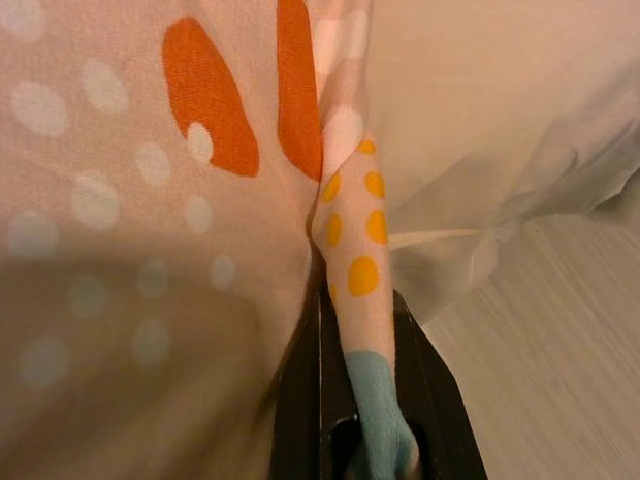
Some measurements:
Input: Tell me: pixel [286, 312] or pixel [110, 434], which is nearer the camera?
Output: Pixel [110, 434].
Input: I want to know how far pixel [126, 242] is from the camera. Report lengths in millimeters. No need to be exact. Say it as you would aloud.
Output: Sixty-four millimetres.
Input: what is distance of pixel [92, 283] to the camera
Report lengths in millimeters. No need to be exact. Say it as you would aloud.
Output: Sixty-three millimetres.
Input: I'd like the distance from the camera to pixel [102, 208]. Report lengths in millimeters. No need to be exact. Say it as you would aloud.
Output: Sixty-two millimetres.
Input: what is distance of pixel [132, 362] to the camera
Report lengths in millimeters. No need to be exact. Say it as you would aloud.
Output: Sixty-eight millimetres.
Input: In three-dimensional space, how far apart are pixel [286, 312] and pixel [92, 283]? Report lengths in millimeters. No need to be exact. Say it as you would aloud.
Output: Forty millimetres.
Input: how far away is pixel [126, 242] from pixel [102, 208]
Report lengths in millimeters. No need to be exact. Say it as you would aloud.
Output: Six millimetres.
